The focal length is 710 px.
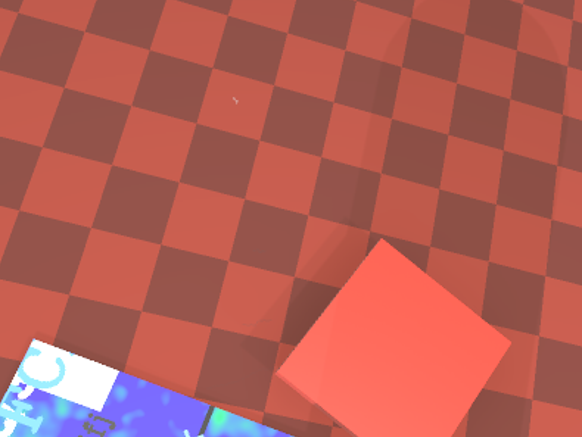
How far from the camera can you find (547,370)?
25.2 cm

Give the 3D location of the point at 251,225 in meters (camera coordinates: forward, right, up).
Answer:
(0.252, -0.014, -0.003)

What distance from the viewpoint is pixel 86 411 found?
22.7 cm

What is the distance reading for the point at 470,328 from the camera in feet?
0.80

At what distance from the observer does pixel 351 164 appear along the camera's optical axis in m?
0.27

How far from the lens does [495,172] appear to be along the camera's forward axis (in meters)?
0.27

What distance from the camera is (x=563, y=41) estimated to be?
0.29 m

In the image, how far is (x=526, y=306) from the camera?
258 millimetres

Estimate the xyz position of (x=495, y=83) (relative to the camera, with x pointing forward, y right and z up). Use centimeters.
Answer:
(28.4, 8.3, 5.5)

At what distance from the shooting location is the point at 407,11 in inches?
11.33
